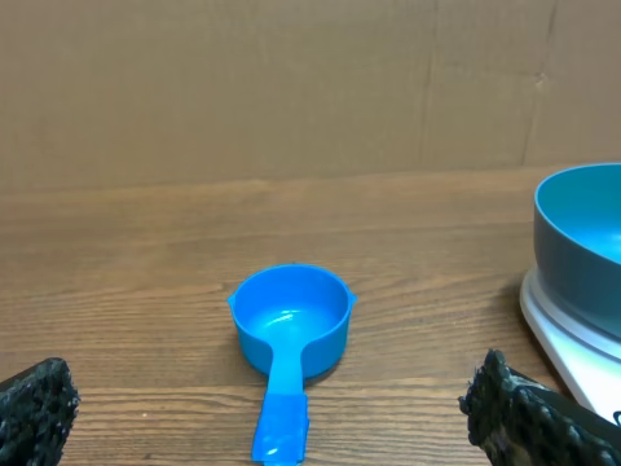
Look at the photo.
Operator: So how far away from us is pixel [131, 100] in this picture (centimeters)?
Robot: 55.0 centimeters
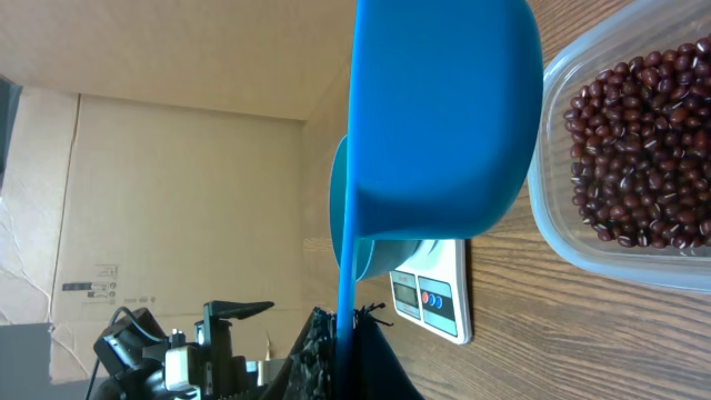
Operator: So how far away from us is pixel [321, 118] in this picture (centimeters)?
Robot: 99.6 centimeters
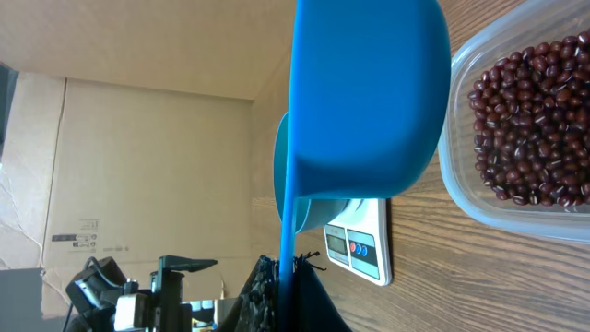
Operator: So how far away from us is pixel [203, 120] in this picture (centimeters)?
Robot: 117.2 centimeters
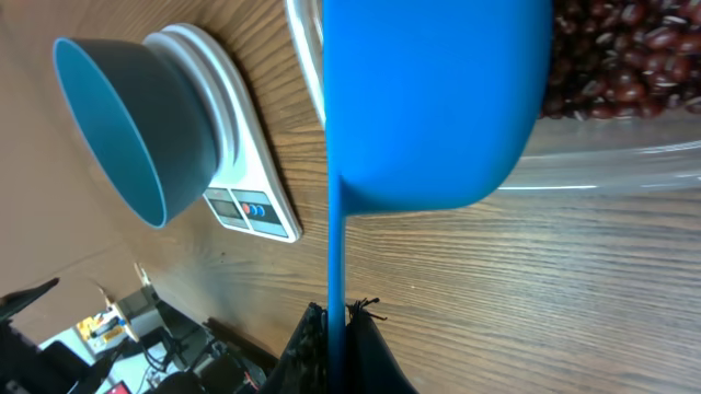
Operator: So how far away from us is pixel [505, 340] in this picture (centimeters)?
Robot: 24.8 centimeters
